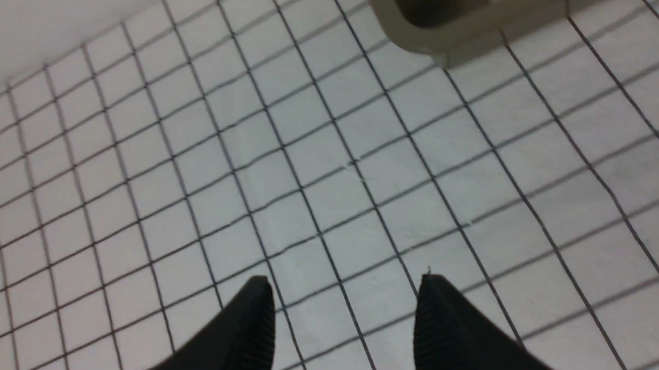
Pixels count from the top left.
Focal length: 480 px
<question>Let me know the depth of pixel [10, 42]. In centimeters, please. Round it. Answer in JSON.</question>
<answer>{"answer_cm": 46}</answer>
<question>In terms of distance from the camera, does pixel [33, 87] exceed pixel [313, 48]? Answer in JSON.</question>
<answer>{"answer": true}</answer>
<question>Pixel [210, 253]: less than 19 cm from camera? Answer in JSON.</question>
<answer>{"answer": false}</answer>
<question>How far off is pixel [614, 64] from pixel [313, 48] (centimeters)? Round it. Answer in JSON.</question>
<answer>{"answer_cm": 23}</answer>
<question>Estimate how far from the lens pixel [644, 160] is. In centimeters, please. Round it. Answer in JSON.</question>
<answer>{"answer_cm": 32}</answer>
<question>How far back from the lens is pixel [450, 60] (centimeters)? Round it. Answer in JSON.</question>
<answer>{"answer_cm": 35}</answer>
